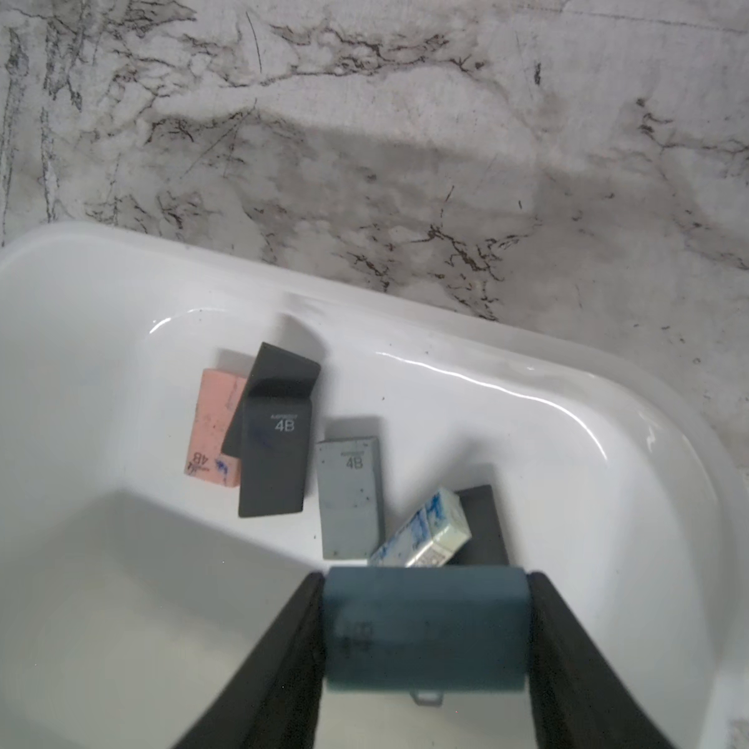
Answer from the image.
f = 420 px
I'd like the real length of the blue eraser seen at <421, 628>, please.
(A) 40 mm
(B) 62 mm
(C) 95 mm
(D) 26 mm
(A) 40 mm
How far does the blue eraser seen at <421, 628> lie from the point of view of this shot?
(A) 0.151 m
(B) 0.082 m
(B) 0.082 m
